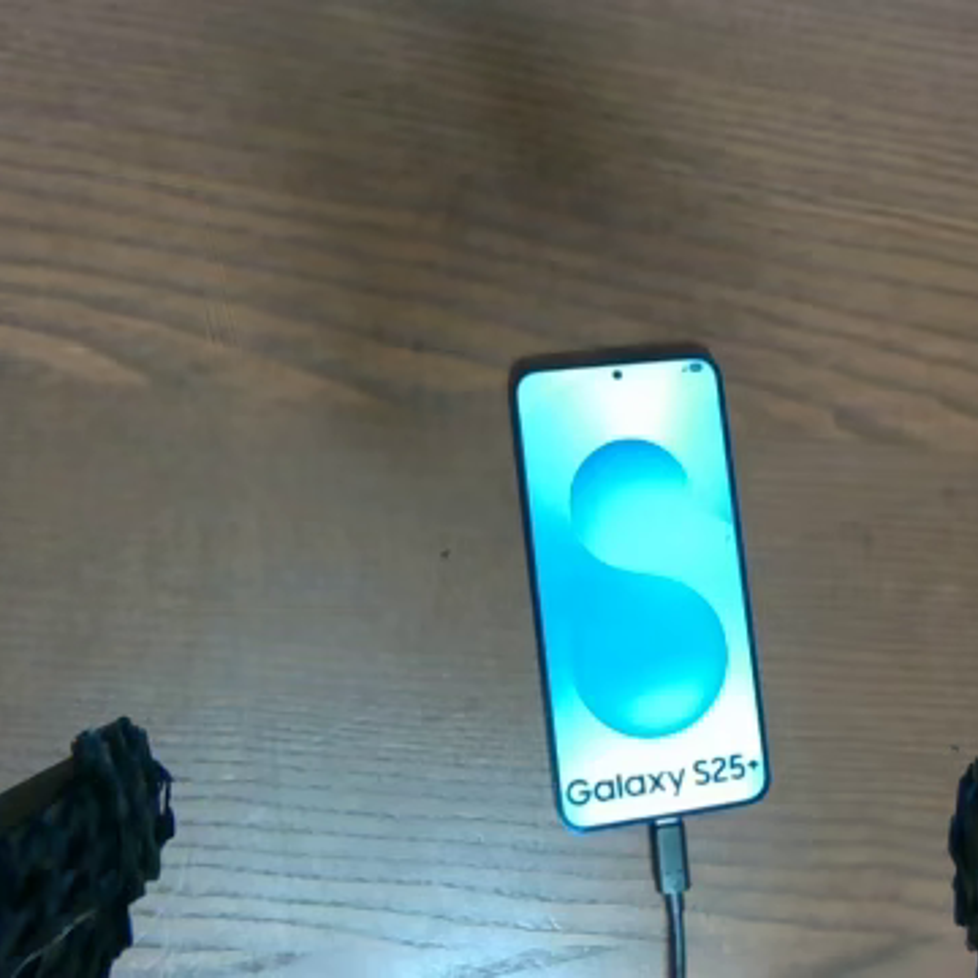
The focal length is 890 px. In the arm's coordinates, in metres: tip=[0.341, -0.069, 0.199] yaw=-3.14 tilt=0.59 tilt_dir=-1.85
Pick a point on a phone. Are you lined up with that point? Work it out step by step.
Phone: pixel (656, 737)
Spot straight below the gripper: (438, 656)
Offset right in the image: about 0.074 m
Offset up in the image: about -0.027 m
Image right, in the arm's axes = (cos(yaw), sin(yaw)) = (cos(-3.14), sin(-3.14)) = (-1.000, -0.002)
Image up, in the arm's axes = (-sin(yaw), cos(yaw)) = (0.002, -1.000)
Move = offset right * image right + offset up * image up = 0.074 * (-1.000, -0.002) + (-0.027) * (0.002, -1.000) = (-0.074, 0.027) m
Target = tip + move = (0.341, -0.069) + (-0.074, 0.027) = (0.267, -0.042) m
Distance to move = sqrt((-0.074)^2 + 0.027^2) = 0.079 m
Lined up (within 0.02 m)? 0.079 >= 0.02, so no
